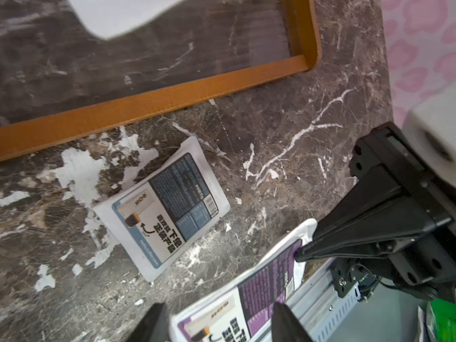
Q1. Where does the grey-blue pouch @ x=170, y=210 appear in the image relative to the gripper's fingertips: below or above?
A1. above

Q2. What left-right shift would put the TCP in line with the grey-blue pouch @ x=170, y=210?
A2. left 5.3 cm

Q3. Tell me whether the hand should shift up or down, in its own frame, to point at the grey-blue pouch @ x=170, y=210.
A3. down

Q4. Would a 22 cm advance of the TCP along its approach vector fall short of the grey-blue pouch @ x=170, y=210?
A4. no

